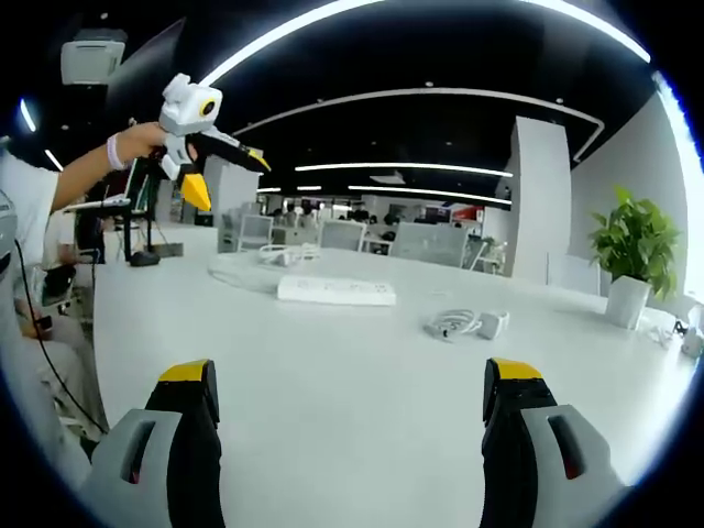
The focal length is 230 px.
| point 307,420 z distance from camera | 128 mm |
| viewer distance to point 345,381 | 181 mm |
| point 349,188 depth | 4635 mm |
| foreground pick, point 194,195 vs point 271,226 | Point 194,195 |
